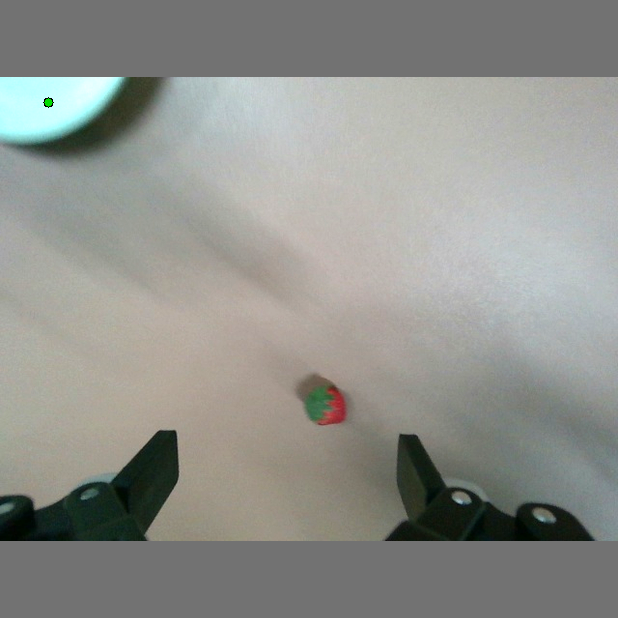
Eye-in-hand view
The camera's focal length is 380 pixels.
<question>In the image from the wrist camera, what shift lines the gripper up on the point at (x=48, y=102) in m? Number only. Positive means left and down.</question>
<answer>(0.175, -0.201)</answer>
